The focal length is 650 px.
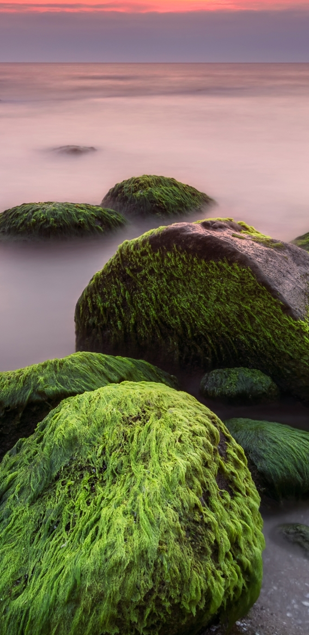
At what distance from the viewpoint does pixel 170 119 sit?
24.5m

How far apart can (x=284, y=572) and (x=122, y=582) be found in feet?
3.52

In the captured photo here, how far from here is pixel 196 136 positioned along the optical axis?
19949 mm

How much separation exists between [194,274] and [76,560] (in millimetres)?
2684

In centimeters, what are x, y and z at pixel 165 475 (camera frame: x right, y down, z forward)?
(4, 66, 279)

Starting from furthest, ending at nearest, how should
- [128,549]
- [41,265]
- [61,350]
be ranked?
1. [41,265]
2. [61,350]
3. [128,549]

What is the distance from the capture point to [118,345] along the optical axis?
202 inches

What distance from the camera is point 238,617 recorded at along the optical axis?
2749mm

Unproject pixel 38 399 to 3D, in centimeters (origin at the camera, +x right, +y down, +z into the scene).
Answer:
(-70, 49, 392)

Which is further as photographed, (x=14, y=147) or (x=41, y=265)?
(x=14, y=147)

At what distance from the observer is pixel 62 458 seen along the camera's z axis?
302cm

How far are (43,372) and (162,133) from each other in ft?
58.5

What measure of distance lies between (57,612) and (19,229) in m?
6.96

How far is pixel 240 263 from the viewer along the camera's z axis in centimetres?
466

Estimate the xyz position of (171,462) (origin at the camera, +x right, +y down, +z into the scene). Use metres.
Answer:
(0.07, 0.62, 2.87)

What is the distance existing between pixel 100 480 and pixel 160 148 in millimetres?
15772

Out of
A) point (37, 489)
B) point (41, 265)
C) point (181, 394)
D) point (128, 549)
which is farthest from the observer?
point (41, 265)

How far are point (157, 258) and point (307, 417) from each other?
157 cm

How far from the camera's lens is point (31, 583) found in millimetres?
2536

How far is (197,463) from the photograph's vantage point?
2.89 meters

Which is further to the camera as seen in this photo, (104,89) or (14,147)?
(104,89)

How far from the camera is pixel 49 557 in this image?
259 centimetres

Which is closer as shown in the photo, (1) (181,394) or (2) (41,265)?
(1) (181,394)
